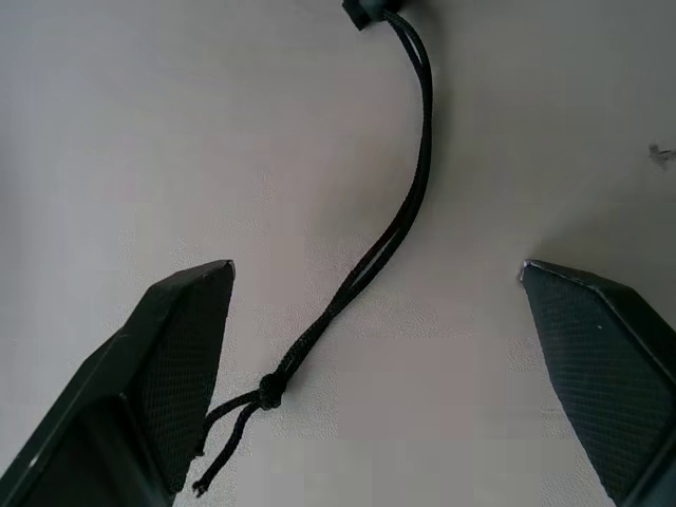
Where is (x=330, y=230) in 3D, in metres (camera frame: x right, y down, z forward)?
(-0.002, -0.007, 0.113)

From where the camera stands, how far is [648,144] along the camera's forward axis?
0.095m

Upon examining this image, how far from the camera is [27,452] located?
0.054 m

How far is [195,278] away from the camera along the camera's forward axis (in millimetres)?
80

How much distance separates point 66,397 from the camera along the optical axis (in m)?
0.058

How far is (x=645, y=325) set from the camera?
6.5 cm

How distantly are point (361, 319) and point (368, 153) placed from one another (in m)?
0.044

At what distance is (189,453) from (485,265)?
0.249ft

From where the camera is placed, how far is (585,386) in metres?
0.075

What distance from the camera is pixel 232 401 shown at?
0.370 feet

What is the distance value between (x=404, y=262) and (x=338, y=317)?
0.90 inches

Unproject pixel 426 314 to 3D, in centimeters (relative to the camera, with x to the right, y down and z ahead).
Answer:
(2.2, 1.5, 10.4)

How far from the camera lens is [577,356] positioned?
7.8 centimetres

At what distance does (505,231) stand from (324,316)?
51 mm

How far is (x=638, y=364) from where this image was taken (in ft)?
0.206

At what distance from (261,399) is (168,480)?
4.3 centimetres

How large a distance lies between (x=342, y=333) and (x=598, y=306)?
6.0cm

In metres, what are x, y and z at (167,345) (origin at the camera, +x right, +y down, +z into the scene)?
(-0.027, 0.014, 0.066)
